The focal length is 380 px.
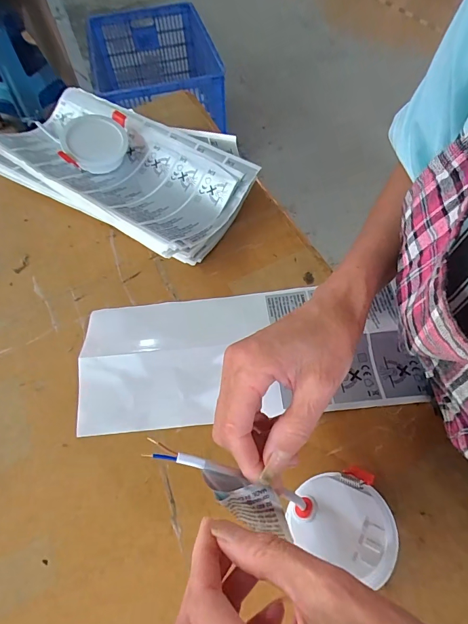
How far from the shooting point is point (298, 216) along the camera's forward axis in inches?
63.95

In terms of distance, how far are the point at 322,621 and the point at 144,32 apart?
240.0 centimetres

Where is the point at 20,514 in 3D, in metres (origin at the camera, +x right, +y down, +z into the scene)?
(-0.159, 0.150, 0.280)

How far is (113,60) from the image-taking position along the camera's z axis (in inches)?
77.25

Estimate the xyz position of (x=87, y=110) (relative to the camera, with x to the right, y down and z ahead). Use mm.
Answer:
(-196, -268, 501)

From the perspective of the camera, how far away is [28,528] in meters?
0.275

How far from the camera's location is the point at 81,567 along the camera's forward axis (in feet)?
0.851

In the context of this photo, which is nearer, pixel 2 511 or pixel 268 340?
pixel 268 340

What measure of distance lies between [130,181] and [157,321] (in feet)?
0.612

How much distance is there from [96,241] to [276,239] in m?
0.201

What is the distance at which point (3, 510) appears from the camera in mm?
281

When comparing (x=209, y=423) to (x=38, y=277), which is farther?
(x=38, y=277)

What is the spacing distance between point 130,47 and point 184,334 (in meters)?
2.173

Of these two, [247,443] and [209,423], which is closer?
[247,443]

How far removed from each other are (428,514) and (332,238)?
4.286 ft

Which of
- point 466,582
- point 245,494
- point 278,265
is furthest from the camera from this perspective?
point 278,265

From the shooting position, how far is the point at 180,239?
367mm

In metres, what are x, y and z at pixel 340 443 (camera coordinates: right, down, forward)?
(0.084, 0.103, 0.294)

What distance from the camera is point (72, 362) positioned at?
0.343 meters

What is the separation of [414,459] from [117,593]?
0.229 m

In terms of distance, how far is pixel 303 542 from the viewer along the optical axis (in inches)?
9.44

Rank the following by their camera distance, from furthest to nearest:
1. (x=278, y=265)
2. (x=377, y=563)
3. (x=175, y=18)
(x=175, y=18)
(x=278, y=265)
(x=377, y=563)

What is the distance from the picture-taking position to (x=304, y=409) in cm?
20.7
